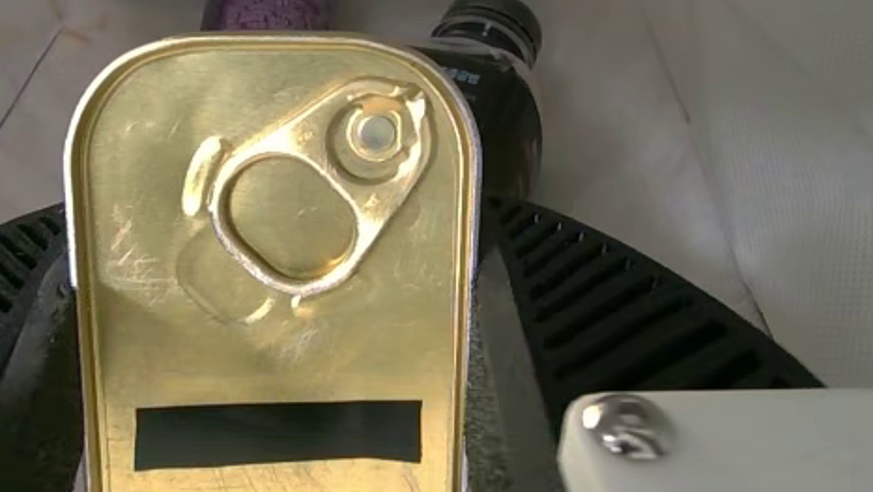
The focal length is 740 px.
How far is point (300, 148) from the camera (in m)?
0.10
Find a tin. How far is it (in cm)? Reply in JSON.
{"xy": [273, 189], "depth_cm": 9.6}
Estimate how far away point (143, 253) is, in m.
0.10
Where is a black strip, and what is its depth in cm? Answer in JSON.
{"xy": [369, 429], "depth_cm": 10.0}
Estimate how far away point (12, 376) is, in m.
0.08
